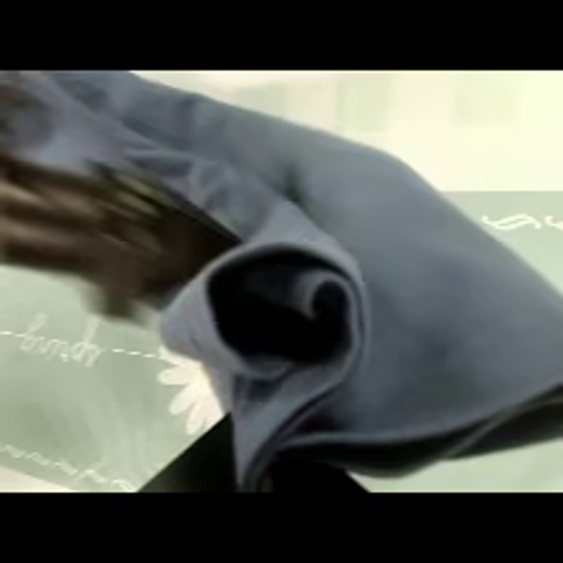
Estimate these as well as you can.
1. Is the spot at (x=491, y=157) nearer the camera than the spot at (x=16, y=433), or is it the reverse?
The spot at (x=491, y=157).
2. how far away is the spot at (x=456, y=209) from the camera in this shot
366 millimeters.
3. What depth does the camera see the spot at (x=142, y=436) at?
498 millimeters.
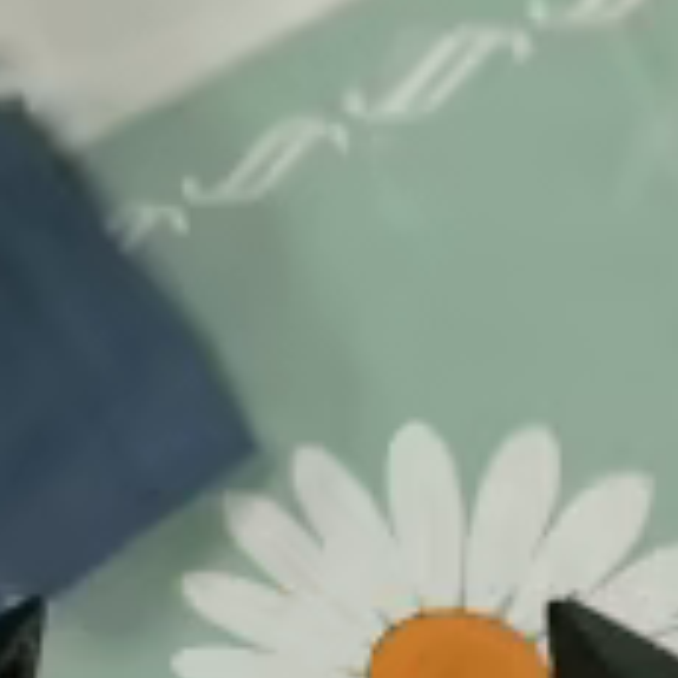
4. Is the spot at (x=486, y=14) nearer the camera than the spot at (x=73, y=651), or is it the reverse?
The spot at (x=486, y=14).
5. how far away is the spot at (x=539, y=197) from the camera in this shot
255 millimeters.
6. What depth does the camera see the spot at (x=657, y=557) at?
277 millimeters.
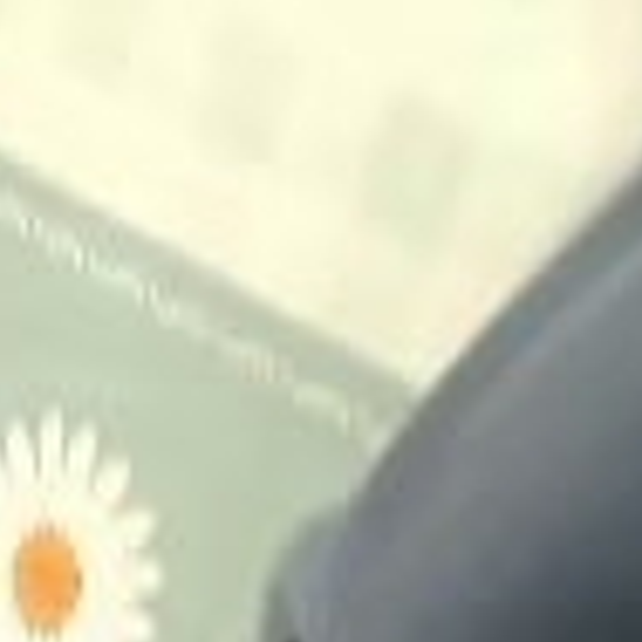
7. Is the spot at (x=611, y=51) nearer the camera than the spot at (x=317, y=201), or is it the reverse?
The spot at (x=611, y=51).
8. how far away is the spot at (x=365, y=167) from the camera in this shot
505 millimeters.
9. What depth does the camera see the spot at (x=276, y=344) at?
530 millimeters.
